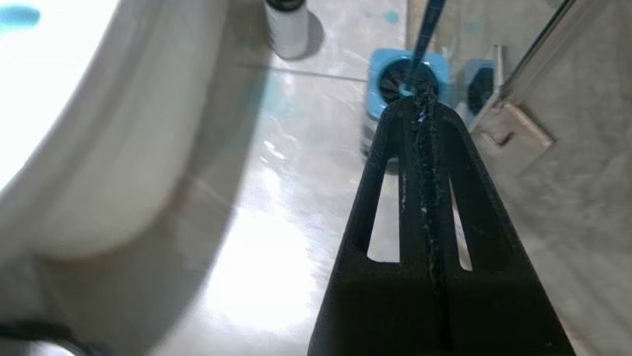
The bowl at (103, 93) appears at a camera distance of 38.4 centimeters.
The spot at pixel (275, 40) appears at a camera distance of 77.2 centimeters.
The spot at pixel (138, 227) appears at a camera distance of 70.8 centimeters.
